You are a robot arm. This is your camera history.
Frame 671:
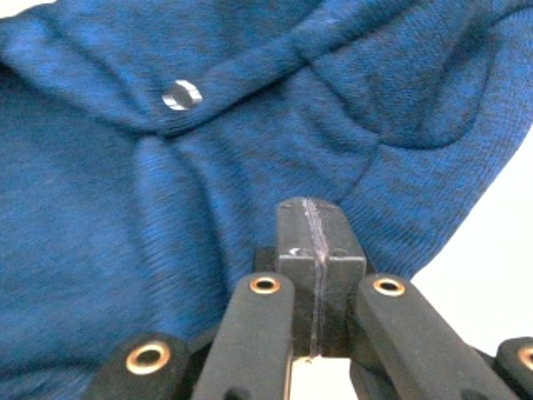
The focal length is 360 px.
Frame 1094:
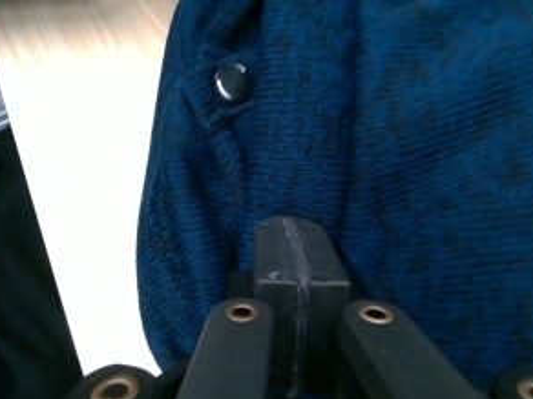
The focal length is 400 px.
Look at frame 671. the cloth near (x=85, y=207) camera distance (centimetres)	16.6
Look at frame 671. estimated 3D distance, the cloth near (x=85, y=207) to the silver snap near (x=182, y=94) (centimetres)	6.9
